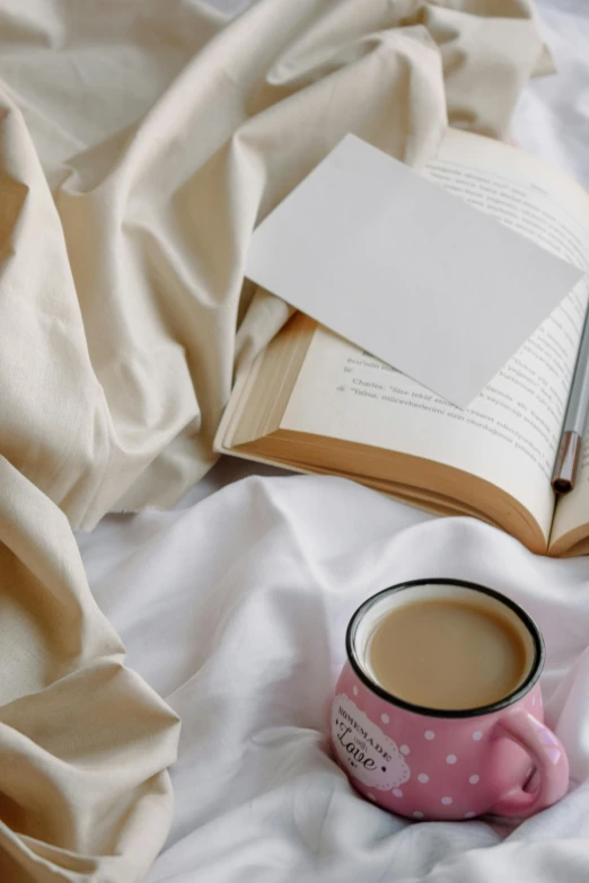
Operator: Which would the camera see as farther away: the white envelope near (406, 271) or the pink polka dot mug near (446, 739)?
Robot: the white envelope
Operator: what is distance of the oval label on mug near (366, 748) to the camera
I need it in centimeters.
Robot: 66.7 centimeters
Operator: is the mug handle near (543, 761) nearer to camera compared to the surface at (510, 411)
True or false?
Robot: true
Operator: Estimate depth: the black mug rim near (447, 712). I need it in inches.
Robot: 24.9 inches
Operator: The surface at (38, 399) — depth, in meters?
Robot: 0.724 meters
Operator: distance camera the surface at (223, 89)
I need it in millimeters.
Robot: 977 millimeters
